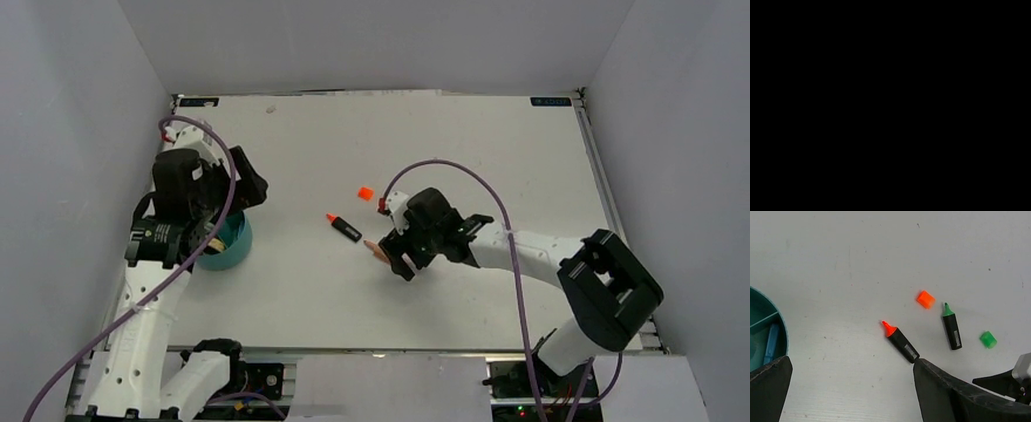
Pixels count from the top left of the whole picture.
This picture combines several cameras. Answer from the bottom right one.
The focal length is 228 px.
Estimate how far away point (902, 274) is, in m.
0.45
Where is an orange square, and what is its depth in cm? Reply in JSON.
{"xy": [926, 299], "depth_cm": 45.0}
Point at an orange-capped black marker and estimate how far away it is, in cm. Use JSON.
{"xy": [902, 343], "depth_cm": 42.0}
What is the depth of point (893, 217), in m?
0.46
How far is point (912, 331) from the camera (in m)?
0.45
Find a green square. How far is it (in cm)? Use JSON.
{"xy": [988, 339], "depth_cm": 49.5}
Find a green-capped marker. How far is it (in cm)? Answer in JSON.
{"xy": [951, 326], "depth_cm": 46.2}
